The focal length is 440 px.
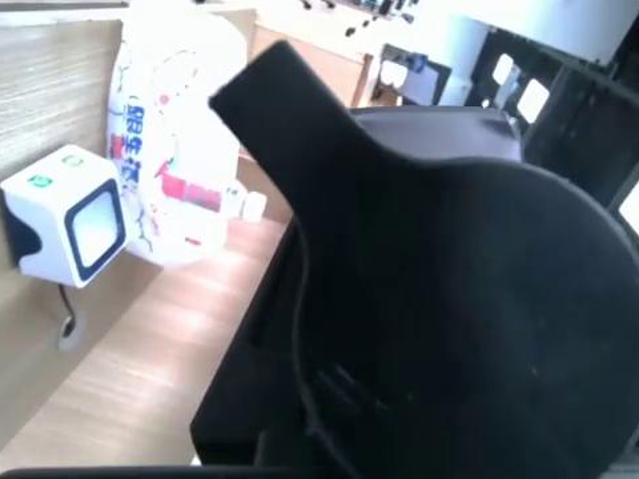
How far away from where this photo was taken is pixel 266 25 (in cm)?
93.4

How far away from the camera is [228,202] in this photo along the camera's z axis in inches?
22.52

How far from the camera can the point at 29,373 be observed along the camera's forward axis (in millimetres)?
548

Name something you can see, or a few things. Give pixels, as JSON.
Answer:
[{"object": "black cap", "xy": [489, 266]}]

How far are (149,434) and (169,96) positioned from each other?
44.2 centimetres

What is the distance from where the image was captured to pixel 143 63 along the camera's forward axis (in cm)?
48.9

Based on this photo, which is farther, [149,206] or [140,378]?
[140,378]

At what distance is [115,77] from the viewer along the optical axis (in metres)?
0.496

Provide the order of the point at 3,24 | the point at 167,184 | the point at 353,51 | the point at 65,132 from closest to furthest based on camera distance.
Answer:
the point at 3,24 < the point at 65,132 < the point at 167,184 < the point at 353,51

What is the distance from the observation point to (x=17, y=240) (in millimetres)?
433

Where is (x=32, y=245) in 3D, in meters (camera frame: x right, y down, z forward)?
(-0.270, 0.006, 0.432)

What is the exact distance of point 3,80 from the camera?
1.207 ft

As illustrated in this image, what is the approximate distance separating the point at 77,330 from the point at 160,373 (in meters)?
0.134

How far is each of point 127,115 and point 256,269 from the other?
0.507 m

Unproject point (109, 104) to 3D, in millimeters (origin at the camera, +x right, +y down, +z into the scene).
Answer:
(-236, -154, 510)

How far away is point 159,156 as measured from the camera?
52.1cm

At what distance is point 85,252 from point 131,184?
0.386 feet

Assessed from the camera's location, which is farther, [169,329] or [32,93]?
[169,329]
